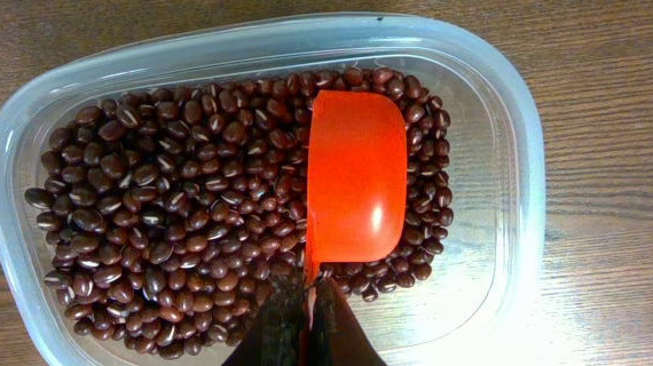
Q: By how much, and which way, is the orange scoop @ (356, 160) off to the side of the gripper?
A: 0.5 in right
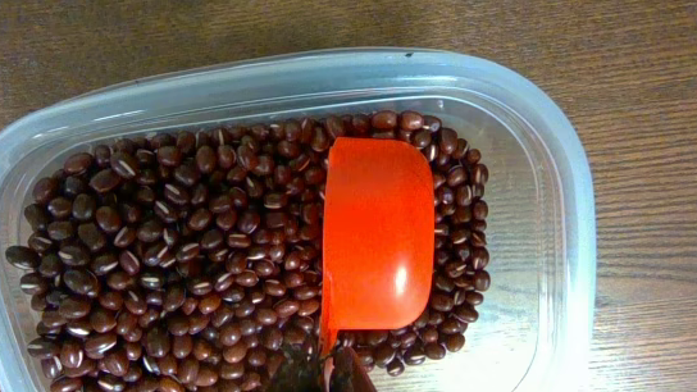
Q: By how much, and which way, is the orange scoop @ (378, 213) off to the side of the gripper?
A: 0.5 in right
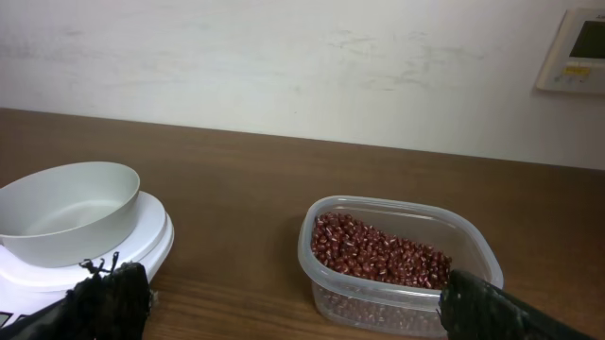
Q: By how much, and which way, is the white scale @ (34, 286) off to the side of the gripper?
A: 8.6 in left
